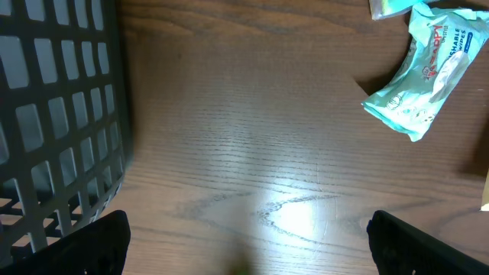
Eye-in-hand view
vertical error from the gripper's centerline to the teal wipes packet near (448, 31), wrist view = Up: 0.062 metres.
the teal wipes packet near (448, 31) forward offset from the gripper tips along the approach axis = 0.144 metres.
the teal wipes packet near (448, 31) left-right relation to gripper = Right.
